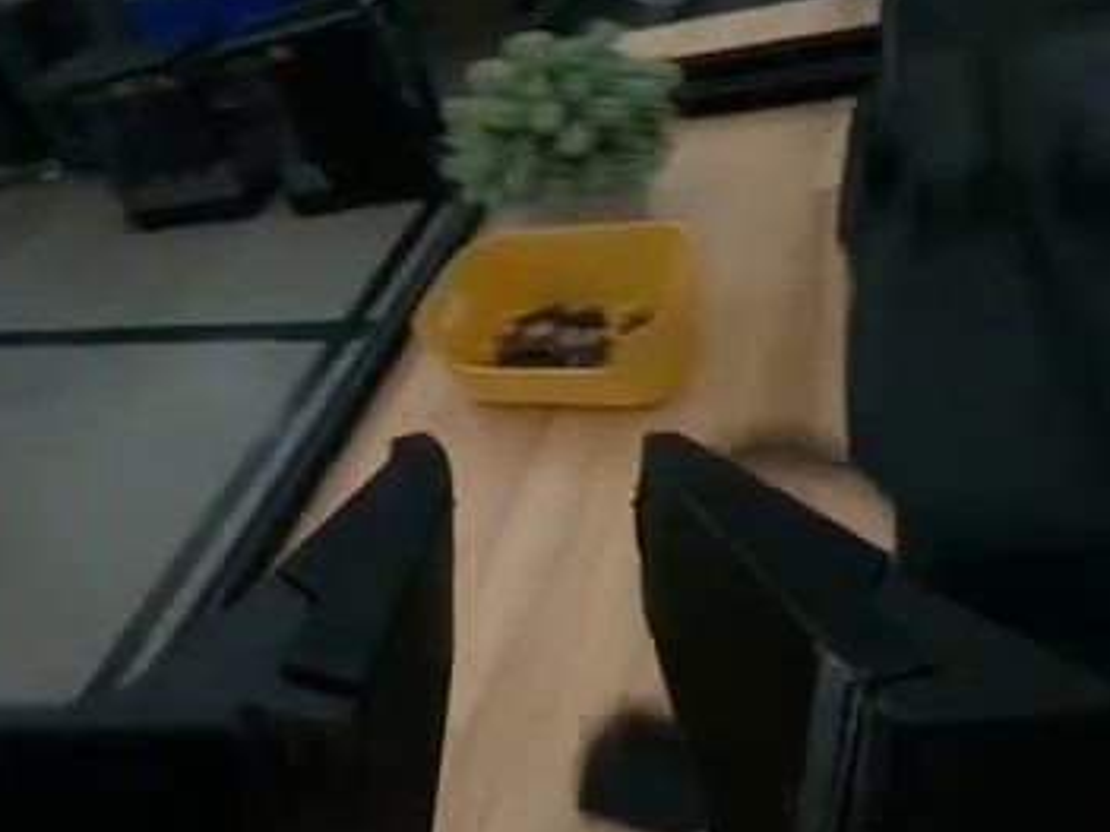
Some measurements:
Input: So how long's the yellow tray? Reply in plain English.
Output: Probably 6.5 in.
Input: Camera distance of the yellow tray? Reply in plain English.
Output: 24.0 in.
